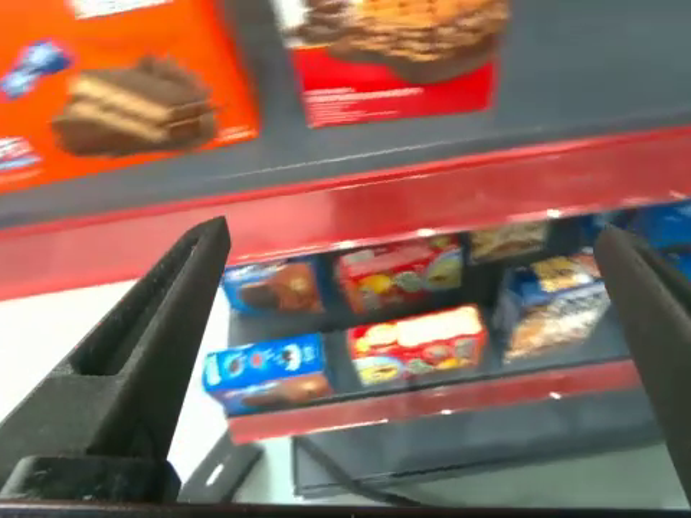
Question: how far between the point at x=688, y=114 and the point at x=16, y=170
a) 33 centimetres b) 12 centimetres c) 57 centimetres d) 20 centimetres
Answer: a

Question: how far between the point at x=681, y=387 and the point at x=556, y=32
a) 14 centimetres b) 24 centimetres c) 41 centimetres
Answer: b

Question: how far between the point at x=216, y=194 and the point at x=87, y=469
a) 39 centimetres b) 27 centimetres c) 19 centimetres
Answer: c

Question: nearer the camera? the point at x=216, y=194 or the point at x=451, y=403
a) the point at x=216, y=194 b) the point at x=451, y=403
Answer: a

Question: For this image, is the camera closer to the point at x=688, y=114 or not, when compared with the point at x=556, y=32?
a) Yes b) No
Answer: a

Question: Could you figure out which of the point at x=16, y=170 and the point at x=87, y=469 is farther away?
a) the point at x=87, y=469 b) the point at x=16, y=170
Answer: b

